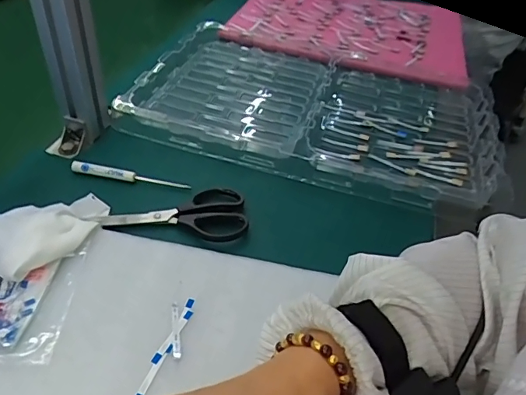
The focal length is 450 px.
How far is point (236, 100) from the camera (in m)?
0.628
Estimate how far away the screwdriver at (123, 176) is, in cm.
49.1
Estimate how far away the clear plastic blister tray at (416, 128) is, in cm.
59.5
